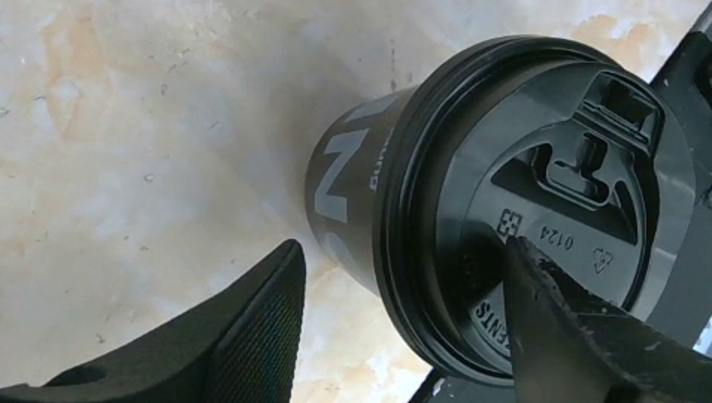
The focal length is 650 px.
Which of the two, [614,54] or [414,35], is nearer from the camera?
[414,35]

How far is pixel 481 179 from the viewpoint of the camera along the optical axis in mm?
143

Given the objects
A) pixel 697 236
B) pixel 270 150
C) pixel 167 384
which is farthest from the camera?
pixel 697 236

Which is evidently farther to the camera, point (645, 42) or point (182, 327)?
point (645, 42)

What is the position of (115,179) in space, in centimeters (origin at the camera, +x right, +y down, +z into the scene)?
(-7.5, -0.7, 20.8)

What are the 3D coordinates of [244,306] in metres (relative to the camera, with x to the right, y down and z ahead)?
(-0.017, 0.016, 0.104)

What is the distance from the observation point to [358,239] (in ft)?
0.53

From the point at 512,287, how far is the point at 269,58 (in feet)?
0.43

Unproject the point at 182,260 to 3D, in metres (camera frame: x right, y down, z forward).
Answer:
(-0.057, 0.019, 0.219)

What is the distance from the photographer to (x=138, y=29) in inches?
8.13

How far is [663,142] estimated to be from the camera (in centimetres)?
16.0

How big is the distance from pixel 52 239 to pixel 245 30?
0.09m

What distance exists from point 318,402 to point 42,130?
0.13 meters

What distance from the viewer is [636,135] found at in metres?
0.16

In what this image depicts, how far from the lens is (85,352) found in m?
0.21

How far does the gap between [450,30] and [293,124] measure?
3.05 inches

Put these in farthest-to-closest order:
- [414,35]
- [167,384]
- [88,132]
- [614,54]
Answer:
[614,54] → [414,35] → [88,132] → [167,384]

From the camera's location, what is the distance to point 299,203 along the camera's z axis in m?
0.23

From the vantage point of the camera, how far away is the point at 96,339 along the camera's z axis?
210mm

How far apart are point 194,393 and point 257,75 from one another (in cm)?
16.5

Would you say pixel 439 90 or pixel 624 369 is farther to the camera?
pixel 439 90

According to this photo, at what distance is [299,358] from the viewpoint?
0.24 m
